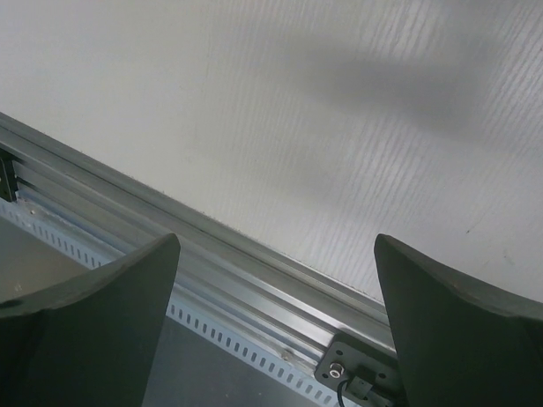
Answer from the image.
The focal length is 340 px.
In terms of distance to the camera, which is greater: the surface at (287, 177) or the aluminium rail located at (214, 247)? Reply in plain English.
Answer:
That's the aluminium rail located at (214, 247).
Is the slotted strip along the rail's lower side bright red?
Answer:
No, it's pale, whitish-blue.
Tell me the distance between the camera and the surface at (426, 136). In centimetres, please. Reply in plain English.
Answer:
Maybe 20.1 centimeters.
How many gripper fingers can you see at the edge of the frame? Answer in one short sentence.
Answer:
There are two gripper fingers in view.
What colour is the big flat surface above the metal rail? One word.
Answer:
White
